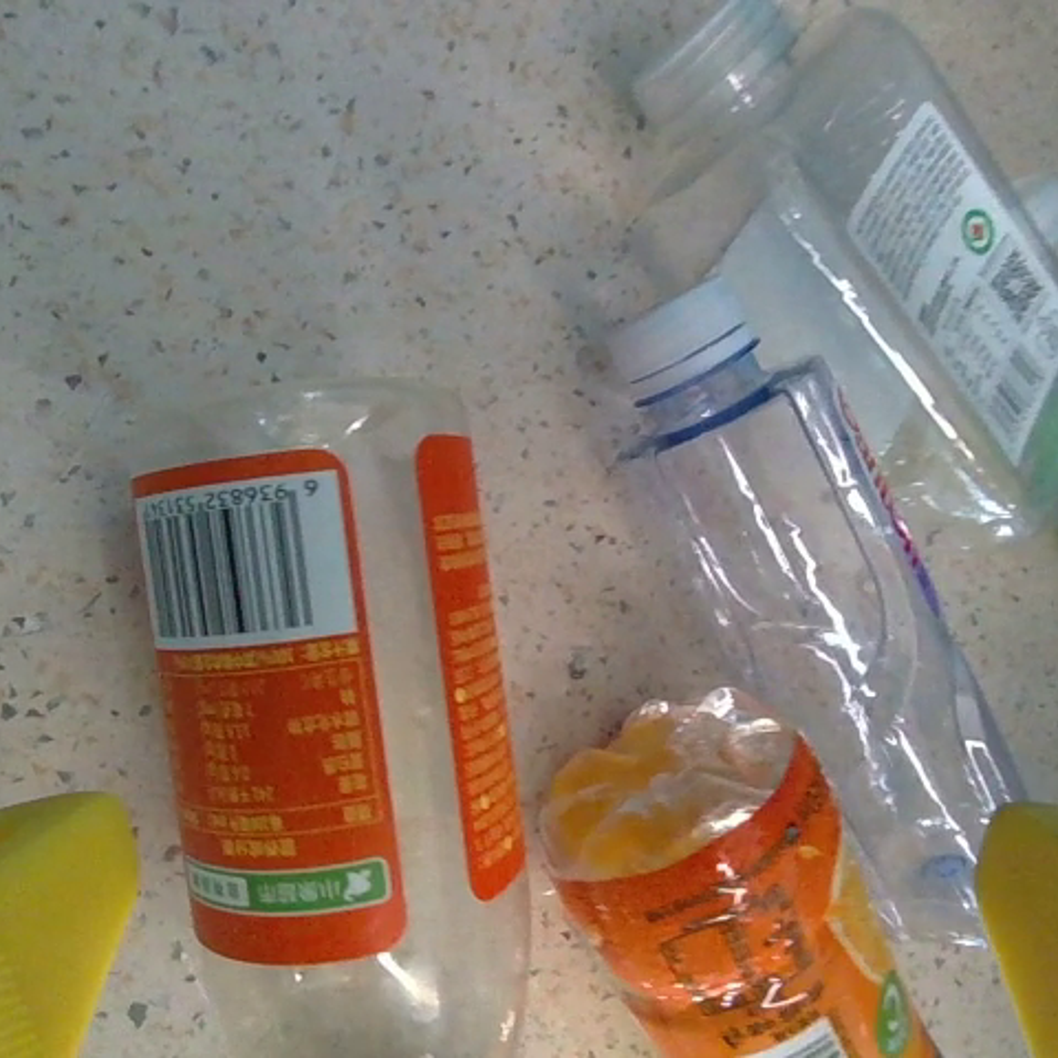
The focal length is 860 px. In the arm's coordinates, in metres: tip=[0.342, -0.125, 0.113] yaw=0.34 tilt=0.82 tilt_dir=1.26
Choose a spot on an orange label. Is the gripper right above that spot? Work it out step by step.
Orange label: pixel (250, 556)
Spot straight below the gripper: (397, 790)
Gap right in the picture ≈ -0.023 m
Gap up in the picture ≈ 0.035 m
Picture right, in the arm's axes = (cos(yaw), sin(yaw)) = (cos(0.34), sin(0.34)) = (0.943, 0.333)
Picture up, in the arm's axes = (-sin(yaw), cos(yaw)) = (-0.333, 0.943)
Move = gap right × picture right + gap up × picture up = -0.023 × (0.943, 0.333) + 0.035 × (-0.333, 0.943) = (-0.033, 0.025) m
Goal = tip + move = (0.342, -0.125) + (-0.033, 0.025) = (0.309, -0.100) m
Length of the move = √((-0.033)² + 0.025²) = 0.041 m
Lined up (within 0.02 m)? 0.041 ≥ 0.02, so no
